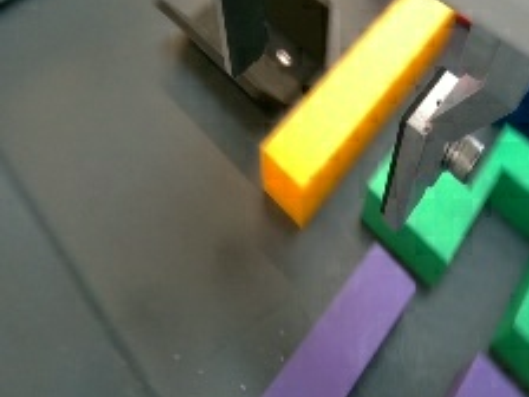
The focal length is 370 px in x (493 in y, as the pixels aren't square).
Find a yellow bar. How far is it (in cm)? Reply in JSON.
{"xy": [305, 157], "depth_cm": 23.8}
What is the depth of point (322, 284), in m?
0.242
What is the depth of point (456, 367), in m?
0.221
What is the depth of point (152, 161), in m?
0.281
